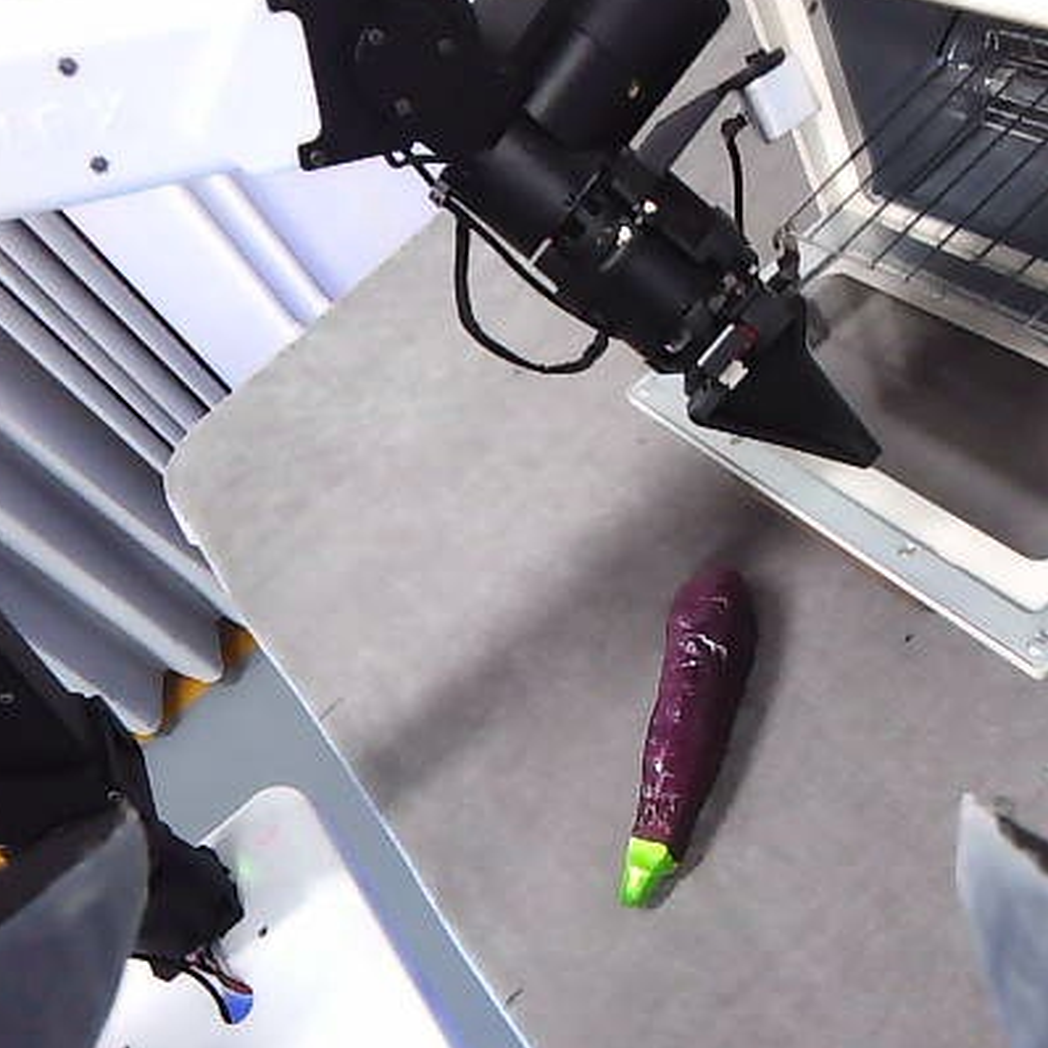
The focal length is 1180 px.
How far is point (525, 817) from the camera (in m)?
0.59
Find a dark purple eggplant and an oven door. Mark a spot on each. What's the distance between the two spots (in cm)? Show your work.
Dark purple eggplant: at (693, 712), depth ≈ 54.8 cm
Oven door: at (943, 546), depth ≈ 52.3 cm
Gap across the image ≈ 13.1 cm
Depth gap = 54.8 - 52.3 = 2.5 cm
Straight-line distance = √(gap across the image² + depth gap²) = √(13.1² + 2.5²) = 13.3 cm
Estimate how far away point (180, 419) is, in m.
1.62
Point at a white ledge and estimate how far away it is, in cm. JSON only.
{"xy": [367, 1038], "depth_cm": 56.5}
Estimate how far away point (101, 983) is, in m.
0.11
